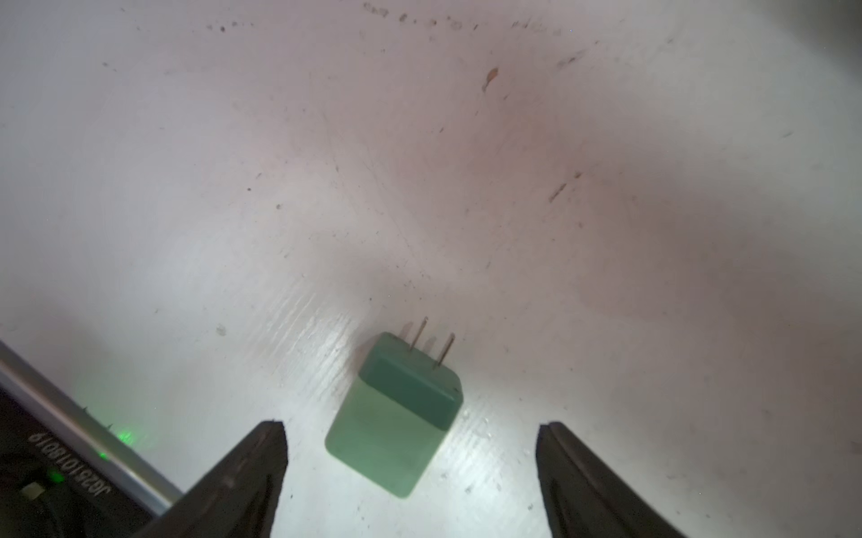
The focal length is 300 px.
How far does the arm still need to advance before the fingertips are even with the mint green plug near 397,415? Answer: 17mm from the fingertips.
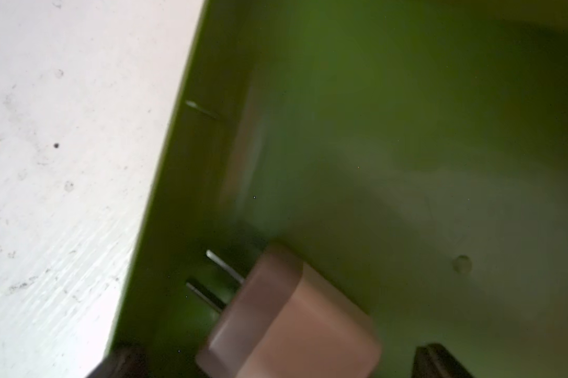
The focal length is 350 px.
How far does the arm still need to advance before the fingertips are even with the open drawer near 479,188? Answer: 49mm from the fingertips.
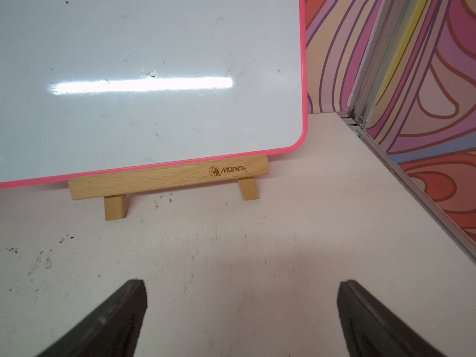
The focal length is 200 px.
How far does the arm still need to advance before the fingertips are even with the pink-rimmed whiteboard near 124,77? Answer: 149mm from the fingertips.
